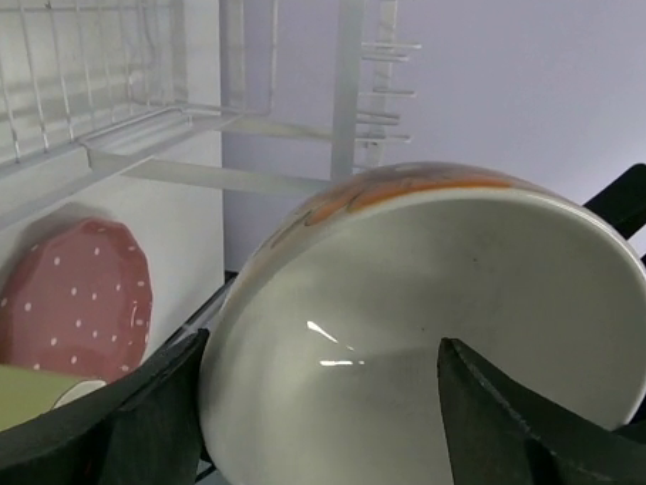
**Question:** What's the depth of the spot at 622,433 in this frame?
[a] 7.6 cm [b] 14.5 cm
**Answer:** [b]

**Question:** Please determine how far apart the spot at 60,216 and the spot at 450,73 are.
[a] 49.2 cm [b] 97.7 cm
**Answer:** [a]

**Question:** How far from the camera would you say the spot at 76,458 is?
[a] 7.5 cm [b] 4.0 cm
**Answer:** [a]

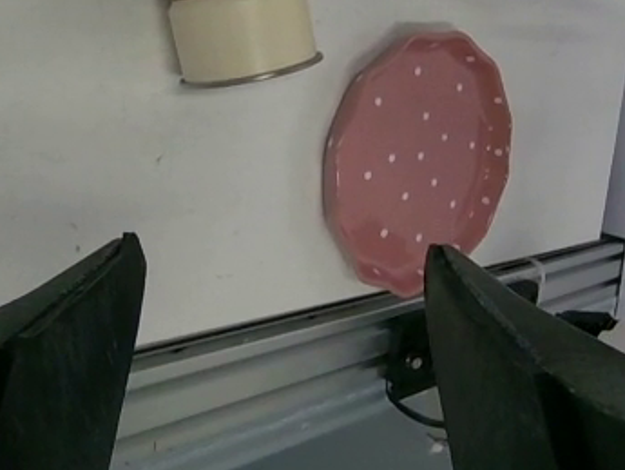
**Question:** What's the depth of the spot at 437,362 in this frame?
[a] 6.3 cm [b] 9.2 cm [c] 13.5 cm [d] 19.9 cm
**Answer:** [c]

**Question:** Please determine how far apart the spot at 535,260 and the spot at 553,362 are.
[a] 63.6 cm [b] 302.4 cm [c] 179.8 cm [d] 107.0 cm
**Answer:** [a]

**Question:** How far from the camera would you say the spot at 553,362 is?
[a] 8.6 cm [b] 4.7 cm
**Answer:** [a]

